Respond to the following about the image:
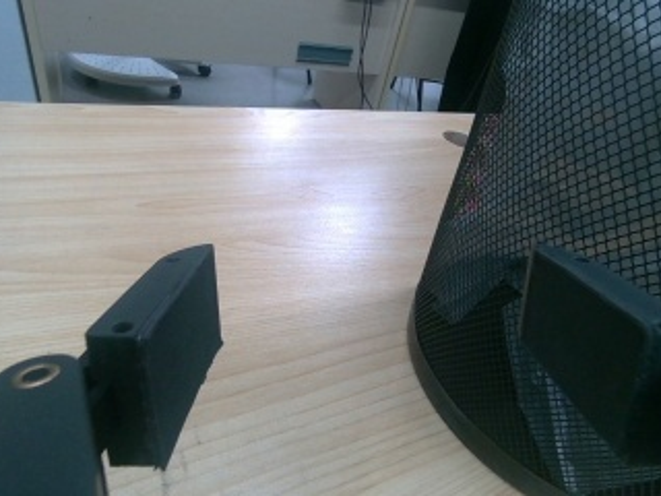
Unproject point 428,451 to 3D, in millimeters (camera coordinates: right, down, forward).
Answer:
(48, 100, 220)

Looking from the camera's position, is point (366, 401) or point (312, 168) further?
point (312, 168)

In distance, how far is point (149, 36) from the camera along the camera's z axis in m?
1.334

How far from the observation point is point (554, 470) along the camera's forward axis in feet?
0.654

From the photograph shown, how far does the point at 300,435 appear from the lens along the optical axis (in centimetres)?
21.3

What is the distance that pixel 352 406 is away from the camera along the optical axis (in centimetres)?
23.1

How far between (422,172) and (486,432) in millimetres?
304

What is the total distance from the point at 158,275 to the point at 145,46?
4.907 feet

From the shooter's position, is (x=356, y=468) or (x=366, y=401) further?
(x=366, y=401)

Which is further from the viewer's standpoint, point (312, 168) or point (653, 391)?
point (312, 168)

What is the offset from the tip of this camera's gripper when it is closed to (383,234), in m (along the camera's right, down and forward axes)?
(0.034, -0.018, 0.247)

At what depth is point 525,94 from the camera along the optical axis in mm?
173

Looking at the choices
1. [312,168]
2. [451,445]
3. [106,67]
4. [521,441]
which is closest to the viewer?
[521,441]

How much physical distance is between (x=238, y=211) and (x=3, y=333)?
170mm

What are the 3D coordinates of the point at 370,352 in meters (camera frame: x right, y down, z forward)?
(0.023, 0.061, 0.262)

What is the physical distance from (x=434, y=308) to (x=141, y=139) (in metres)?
0.308

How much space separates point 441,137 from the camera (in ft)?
1.829

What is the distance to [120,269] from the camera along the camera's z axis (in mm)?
272

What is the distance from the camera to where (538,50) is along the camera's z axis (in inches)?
6.56

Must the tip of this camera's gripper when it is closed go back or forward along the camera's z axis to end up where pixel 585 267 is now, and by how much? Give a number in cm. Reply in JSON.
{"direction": "back", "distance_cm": 2.4}

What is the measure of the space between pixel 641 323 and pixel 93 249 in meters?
0.290

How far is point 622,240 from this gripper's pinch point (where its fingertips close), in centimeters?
9.9

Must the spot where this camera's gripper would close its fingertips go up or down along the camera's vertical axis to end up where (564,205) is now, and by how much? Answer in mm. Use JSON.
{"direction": "up", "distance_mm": 23}

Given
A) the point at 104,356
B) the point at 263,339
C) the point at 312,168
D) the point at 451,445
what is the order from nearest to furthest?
the point at 104,356
the point at 451,445
the point at 263,339
the point at 312,168

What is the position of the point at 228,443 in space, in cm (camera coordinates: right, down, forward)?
(-4.6, 8.9, 20.2)

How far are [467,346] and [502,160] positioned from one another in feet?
0.288

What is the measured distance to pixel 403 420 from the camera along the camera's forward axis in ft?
0.758
